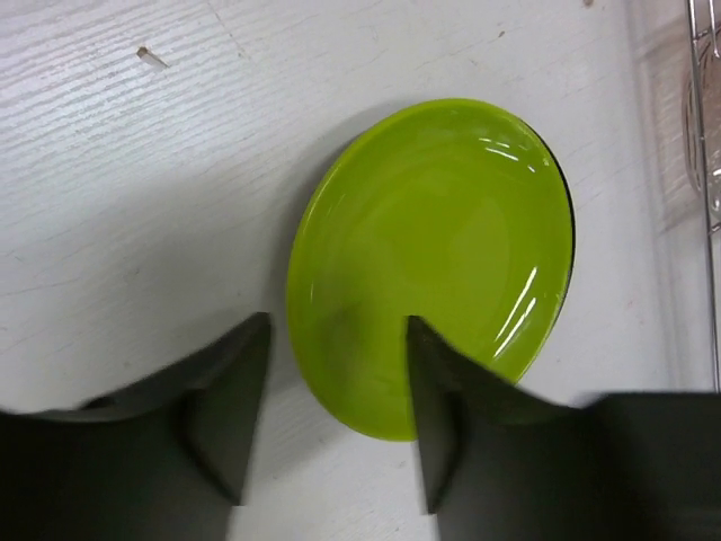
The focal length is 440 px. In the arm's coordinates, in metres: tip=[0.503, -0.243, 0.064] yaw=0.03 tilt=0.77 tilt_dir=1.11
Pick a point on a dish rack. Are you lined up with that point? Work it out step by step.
Dish rack: pixel (704, 40)
Going straight down, the gripper lands at: (307, 301)
Error right in the picture ≈ 0.212 m
Error up in the picture ≈ 0.117 m
Picture right, in the arm's axes = (cos(yaw), sin(yaw)) = (cos(0.03), sin(0.03)) = (1.000, 0.030)
Picture up, in the arm's axes = (-sin(yaw), cos(yaw)) = (-0.030, 1.000)
Move = error right × picture right + error up × picture up = 0.212 × (1.000, 0.030) + 0.117 × (-0.030, 1.000) = (0.208, 0.123) m
Goal = tip + move = (0.503, -0.243) + (0.208, 0.123) = (0.711, -0.120) m
Length of the move = √(0.208² + 0.123²) = 0.242 m
Lined up (within 0.02 m)? 0.242 ≥ 0.02, so no
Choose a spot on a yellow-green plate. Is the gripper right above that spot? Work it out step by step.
Yellow-green plate: pixel (439, 220)
Going straight down, the gripper lands at: (307, 301)
Error right in the picture ≈ 0.067 m
Error up in the picture ≈ 0.029 m
Picture right, in the arm's axes = (cos(yaw), sin(yaw)) = (cos(0.03), sin(0.03)) = (1.000, 0.030)
Picture up, in the arm's axes = (-sin(yaw), cos(yaw)) = (-0.030, 1.000)
Move = error right × picture right + error up × picture up = 0.067 × (1.000, 0.030) + 0.029 × (-0.030, 1.000) = (0.066, 0.031) m
Goal = tip + move = (0.503, -0.243) + (0.066, 0.031) = (0.569, -0.212) m
Length of the move = √(0.066² + 0.031²) = 0.073 m
Lined up (within 0.02 m)? 0.073 ≥ 0.02, so no
